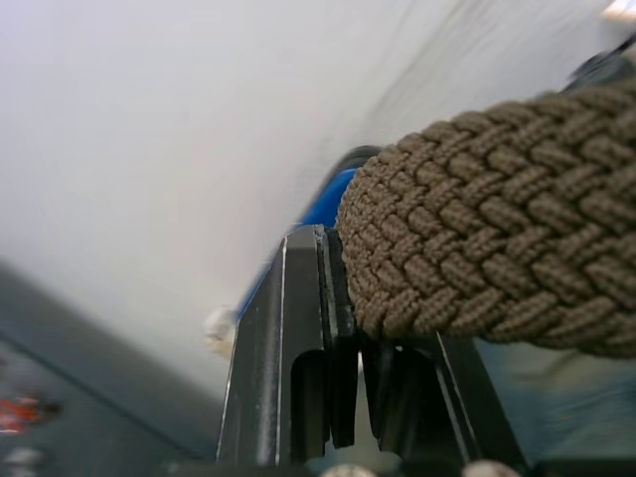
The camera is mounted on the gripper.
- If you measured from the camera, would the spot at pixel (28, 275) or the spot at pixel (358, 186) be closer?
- The spot at pixel (358, 186)
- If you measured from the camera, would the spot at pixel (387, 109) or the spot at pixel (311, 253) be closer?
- The spot at pixel (311, 253)
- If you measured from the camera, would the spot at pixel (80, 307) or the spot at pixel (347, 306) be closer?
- The spot at pixel (347, 306)
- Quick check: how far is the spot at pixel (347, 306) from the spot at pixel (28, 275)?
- Roughly 46.1 in
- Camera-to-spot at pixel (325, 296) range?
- Roughly 2.6 in
